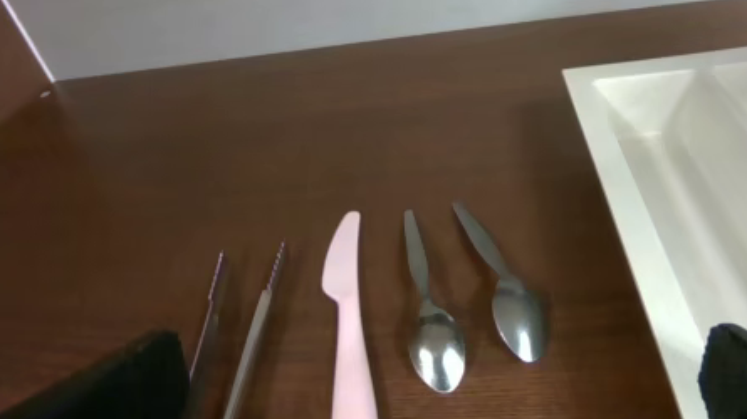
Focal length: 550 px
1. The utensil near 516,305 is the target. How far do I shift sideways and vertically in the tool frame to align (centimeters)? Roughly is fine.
Move 4 cm right and 12 cm down.
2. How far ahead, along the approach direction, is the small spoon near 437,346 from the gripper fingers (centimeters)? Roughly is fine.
13 cm in the pointing direction.
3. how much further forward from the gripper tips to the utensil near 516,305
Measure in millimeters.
Approx. 150 mm.
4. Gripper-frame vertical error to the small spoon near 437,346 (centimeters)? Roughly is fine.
Move 13 cm down.
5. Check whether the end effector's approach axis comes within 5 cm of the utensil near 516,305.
no
